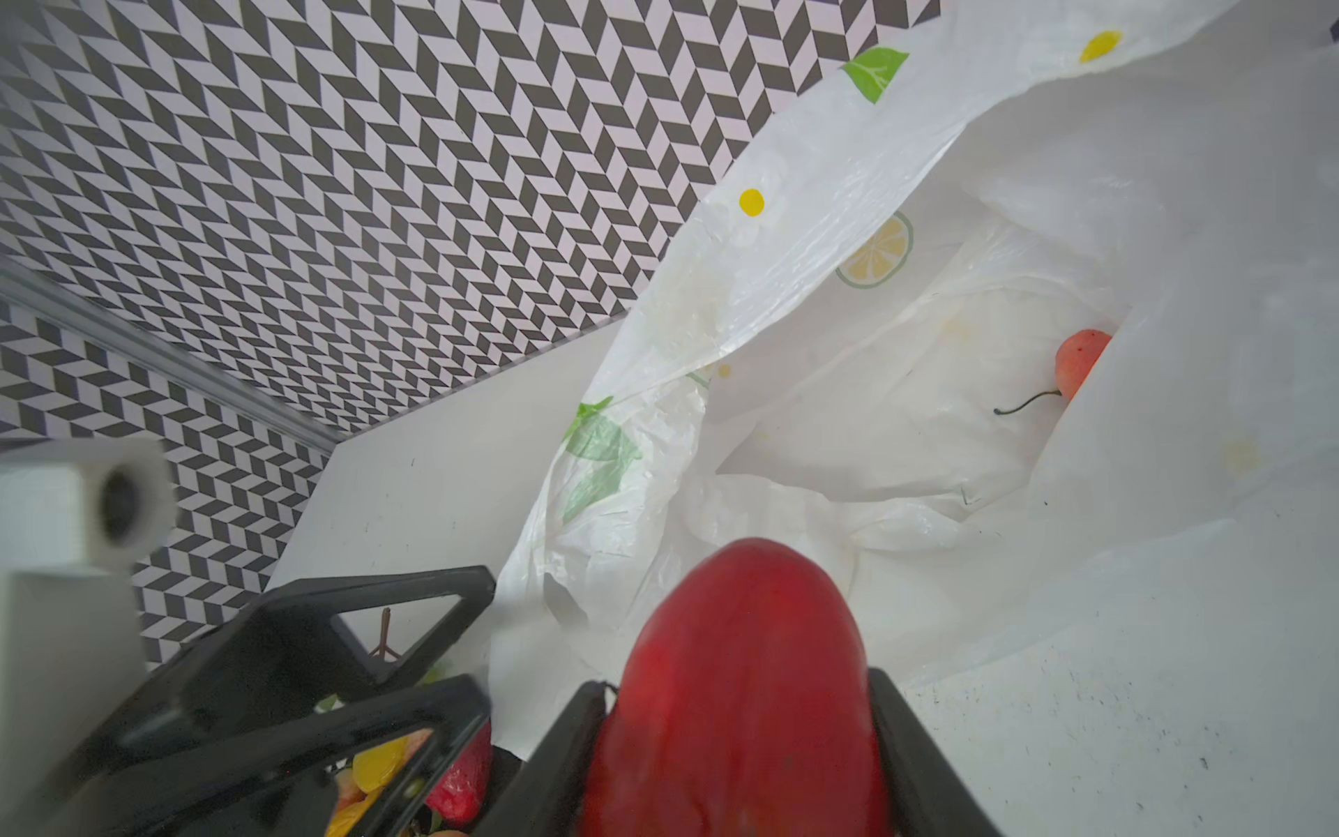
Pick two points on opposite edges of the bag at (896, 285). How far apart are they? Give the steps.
Physical size ≈ 28.0 cm
Opposite edges: (856, 59), (966, 668)
Size in pixels = sqrt((966 - 856)^2 + (668 - 59)^2) = 619 px
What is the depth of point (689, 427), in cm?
20.1
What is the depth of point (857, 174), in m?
0.180
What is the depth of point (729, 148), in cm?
44.3
